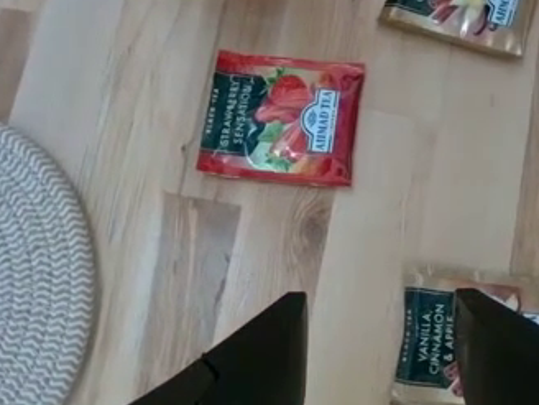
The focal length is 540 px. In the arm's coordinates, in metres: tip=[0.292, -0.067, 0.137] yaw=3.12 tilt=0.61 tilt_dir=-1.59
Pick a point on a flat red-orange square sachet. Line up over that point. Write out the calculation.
Flat red-orange square sachet: pixel (280, 121)
Where the gripper would land: (359, 344)
Gap right in the image: about -0.038 m
Gap up in the image: about 0.107 m
Image right, in the arm's axes = (cos(yaw), sin(yaw)) = (cos(3.12), sin(3.12)) = (-1.000, 0.022)
Image up, in the arm's axes = (-sin(yaw), cos(yaw)) = (-0.022, -1.000)
Move = gap right * image right + gap up * image up = -0.038 * (-1.000, 0.022) + 0.107 * (-0.022, -1.000) = (0.036, -0.108) m
New position = tip + move = (0.292, -0.067) + (0.036, -0.108) = (0.328, -0.175) m
Length of the move = sqrt(0.036^2 + (-0.108)^2) = 0.114 m
Already lined up (within 0.02 m)? 0.114 >= 0.02, so no
